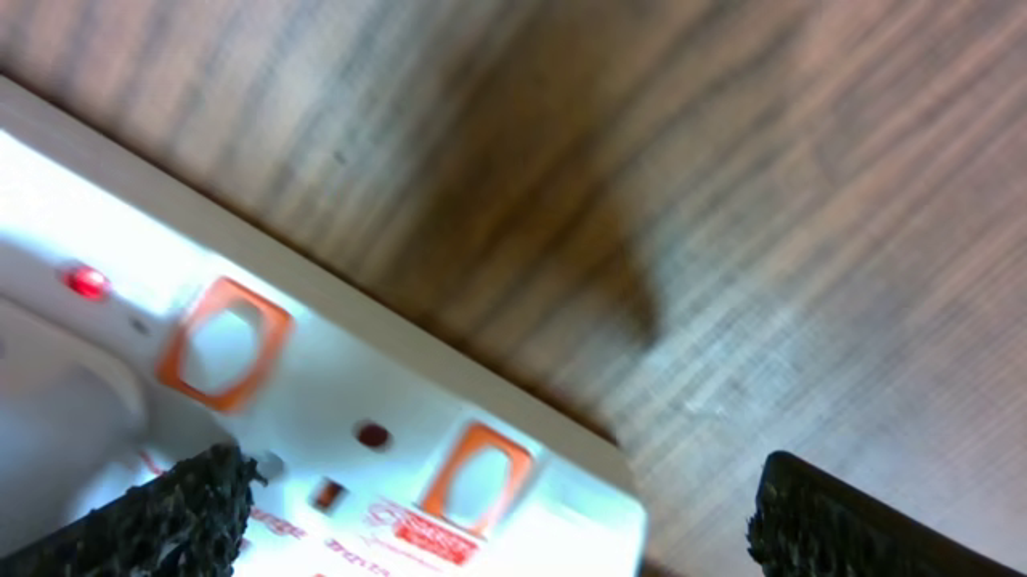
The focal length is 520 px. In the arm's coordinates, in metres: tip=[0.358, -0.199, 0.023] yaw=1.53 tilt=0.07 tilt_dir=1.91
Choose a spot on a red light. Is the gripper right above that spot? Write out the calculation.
Red light: at (87, 281)
Where the gripper would land: (505, 448)
Gap right in the picture ~ -0.068 m
Gap up in the picture ~ 0.037 m
Picture right, in the arm's axes = (cos(yaw), sin(yaw)) = (cos(1.53), sin(1.53)) = (0.041, 0.999)
Picture up, in the arm's axes = (-sin(yaw), cos(yaw)) = (-0.999, 0.041)
Move = gap right * picture right + gap up * picture up = -0.068 * (0.041, 0.999) + 0.037 * (-0.999, 0.041) = (-0.040, -0.066) m
Goal = tip + move = (0.358, -0.199) + (-0.040, -0.066) = (0.318, -0.265) m
Distance to move = sqrt((-0.040)**2 + (-0.066)**2) = 0.077 m
Lined up (within 0.02 m)? 0.077 >= 0.02, so no
